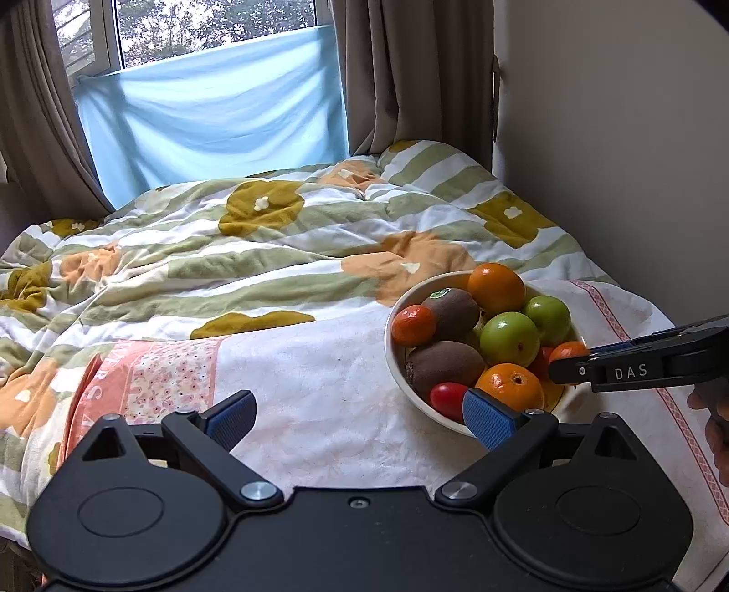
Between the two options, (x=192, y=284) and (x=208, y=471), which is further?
(x=192, y=284)

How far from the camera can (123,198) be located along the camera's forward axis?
1253 millimetres

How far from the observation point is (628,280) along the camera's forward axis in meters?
0.748

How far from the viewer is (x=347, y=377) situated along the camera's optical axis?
31.2 centimetres

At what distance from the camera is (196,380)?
0.315m

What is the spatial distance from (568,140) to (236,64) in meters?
1.273

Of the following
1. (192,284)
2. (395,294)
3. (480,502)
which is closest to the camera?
(480,502)

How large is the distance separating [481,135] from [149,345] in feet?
4.601

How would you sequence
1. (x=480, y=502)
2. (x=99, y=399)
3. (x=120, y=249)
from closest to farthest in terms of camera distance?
(x=480, y=502), (x=99, y=399), (x=120, y=249)

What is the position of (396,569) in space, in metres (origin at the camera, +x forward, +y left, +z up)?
(0.042, -0.006, -0.040)

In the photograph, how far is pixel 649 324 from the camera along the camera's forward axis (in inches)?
12.11

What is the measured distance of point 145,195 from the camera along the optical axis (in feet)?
3.536

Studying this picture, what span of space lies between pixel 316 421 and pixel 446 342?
0.426 ft

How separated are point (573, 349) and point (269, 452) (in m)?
0.255

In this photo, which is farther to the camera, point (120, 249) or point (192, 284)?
point (120, 249)

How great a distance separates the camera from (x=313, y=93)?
1.196 meters

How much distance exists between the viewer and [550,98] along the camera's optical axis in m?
0.833

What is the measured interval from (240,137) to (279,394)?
52.38 inches

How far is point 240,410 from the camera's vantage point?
128 mm

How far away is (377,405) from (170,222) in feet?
3.160

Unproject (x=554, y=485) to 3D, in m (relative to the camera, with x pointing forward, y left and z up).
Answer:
(0.057, -0.041, -0.036)

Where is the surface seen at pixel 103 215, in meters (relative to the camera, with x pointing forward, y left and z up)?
(1.150, 1.139, 0.447)

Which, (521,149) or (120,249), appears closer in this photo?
(120,249)
